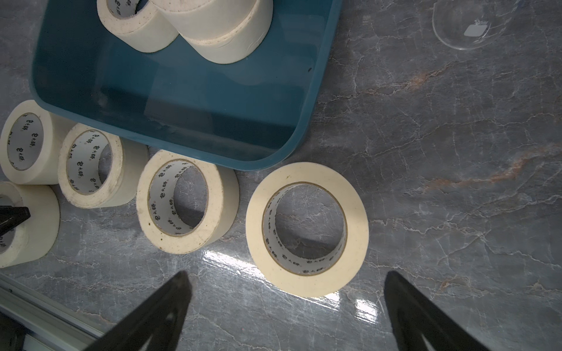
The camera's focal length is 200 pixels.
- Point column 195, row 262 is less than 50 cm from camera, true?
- Yes
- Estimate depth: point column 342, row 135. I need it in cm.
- I'd say 21.4 cm.
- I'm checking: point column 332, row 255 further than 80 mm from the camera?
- Yes
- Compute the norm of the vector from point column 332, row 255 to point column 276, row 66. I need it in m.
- 0.205 m
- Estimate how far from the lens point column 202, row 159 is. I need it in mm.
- 171 mm.
